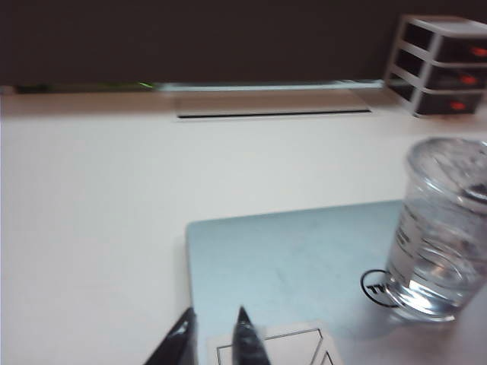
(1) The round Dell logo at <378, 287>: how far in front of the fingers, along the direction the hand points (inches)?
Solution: The round Dell logo at <378, 287> is 6.0 inches ahead.
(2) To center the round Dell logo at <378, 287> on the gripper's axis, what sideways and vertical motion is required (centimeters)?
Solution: The sideways and vertical offset from the gripper's axis to the round Dell logo at <378, 287> is 11.7 centimeters right and 14.1 centimeters down.
